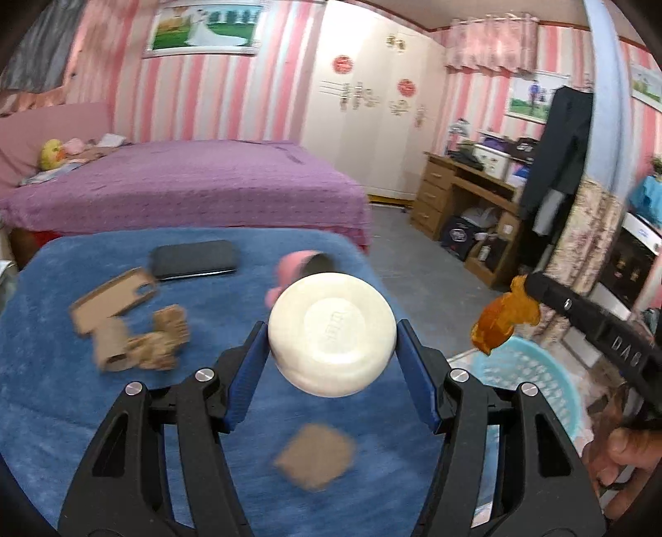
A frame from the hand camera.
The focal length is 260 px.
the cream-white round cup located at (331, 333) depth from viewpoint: 10.0cm.
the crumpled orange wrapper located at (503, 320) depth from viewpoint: 14.7cm.
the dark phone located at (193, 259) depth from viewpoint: 37.1cm.
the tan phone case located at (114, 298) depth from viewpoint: 27.0cm.
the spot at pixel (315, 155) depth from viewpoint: 226.0cm.
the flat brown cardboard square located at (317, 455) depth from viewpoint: 17.9cm.
